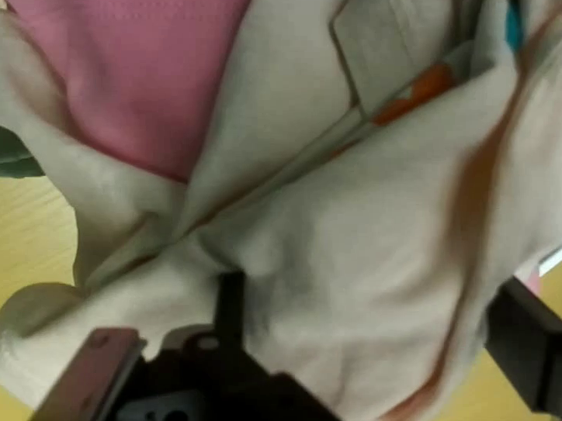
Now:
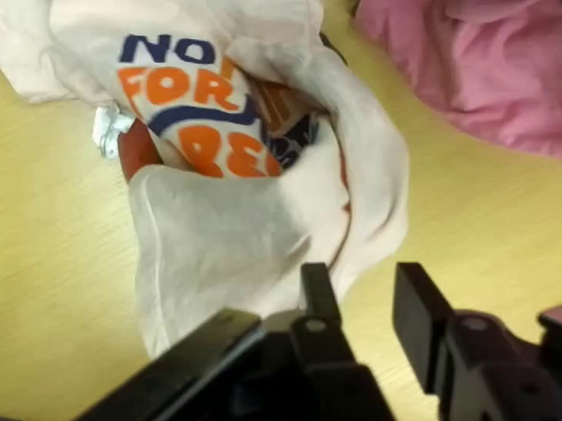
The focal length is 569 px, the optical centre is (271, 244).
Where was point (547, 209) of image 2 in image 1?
hidden
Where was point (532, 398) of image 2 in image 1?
on the gripper
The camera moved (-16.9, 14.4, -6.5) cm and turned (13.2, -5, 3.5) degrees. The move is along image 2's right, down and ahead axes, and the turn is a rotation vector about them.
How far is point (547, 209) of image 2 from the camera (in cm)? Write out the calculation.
Same point in image 1: hidden, so can't triangulate
Estimated depth ≈ 51.0 cm
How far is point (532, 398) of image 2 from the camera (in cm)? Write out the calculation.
Same point in image 1: it moves with the camera, so can't triangulate
Estimated depth ≈ 9.1 cm
